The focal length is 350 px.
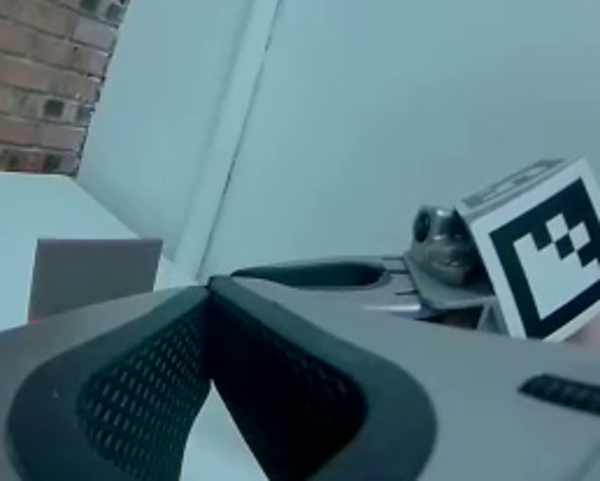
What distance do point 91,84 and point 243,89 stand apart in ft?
1.382

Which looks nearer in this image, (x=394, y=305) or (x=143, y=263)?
(x=394, y=305)

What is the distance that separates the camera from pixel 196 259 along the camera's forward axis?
52.5 centimetres

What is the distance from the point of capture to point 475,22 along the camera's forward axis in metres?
0.343

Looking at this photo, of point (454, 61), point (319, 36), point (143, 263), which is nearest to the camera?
point (143, 263)

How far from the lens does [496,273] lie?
0.132m

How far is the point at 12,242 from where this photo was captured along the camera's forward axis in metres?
0.364

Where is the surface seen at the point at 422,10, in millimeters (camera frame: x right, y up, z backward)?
(162, 260, -363)

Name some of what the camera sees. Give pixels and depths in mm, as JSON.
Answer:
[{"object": "holder", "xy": [94, 275], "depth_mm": 185}]

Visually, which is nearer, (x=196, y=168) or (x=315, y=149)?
(x=315, y=149)

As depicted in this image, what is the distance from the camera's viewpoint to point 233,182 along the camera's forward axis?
504 mm

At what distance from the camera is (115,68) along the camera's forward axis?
609 millimetres

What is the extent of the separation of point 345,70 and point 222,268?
1.084 feet

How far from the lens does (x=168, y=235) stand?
56.2 centimetres

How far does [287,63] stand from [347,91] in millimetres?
99

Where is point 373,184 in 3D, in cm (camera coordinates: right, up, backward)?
(8.8, 6.3, -42.4)

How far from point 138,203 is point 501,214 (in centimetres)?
59.1

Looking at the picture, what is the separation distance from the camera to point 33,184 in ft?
1.700
